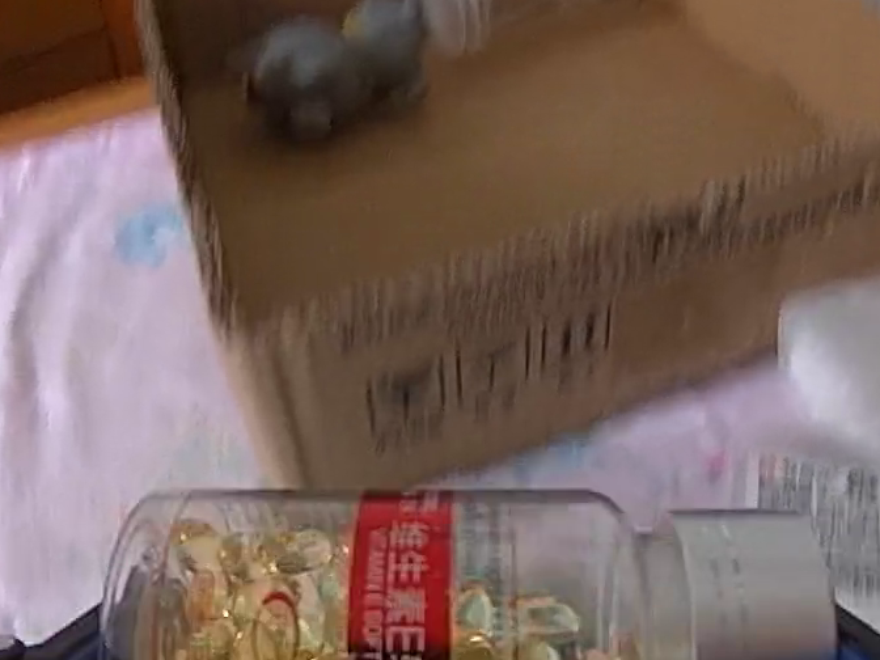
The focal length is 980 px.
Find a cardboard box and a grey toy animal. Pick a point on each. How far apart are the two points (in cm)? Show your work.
Cardboard box: at (444, 318), depth ≈ 23.5 cm
Grey toy animal: at (321, 76), depth ≈ 35.4 cm
Offset in the image plane ≈ 10.9 cm
Depth offset = 35.4 - 23.5 = 11.9 cm
Straight-line distance = √(offset in the image plane² + depth offset²) = √(10.9² + 11.9²) = 16.1 cm
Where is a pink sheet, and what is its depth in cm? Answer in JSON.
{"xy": [8, 354], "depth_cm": 32.1}
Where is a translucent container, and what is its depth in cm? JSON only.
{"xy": [379, 655], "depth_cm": 10.6}
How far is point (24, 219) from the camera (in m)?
0.38
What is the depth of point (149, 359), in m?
0.32
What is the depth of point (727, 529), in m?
0.12
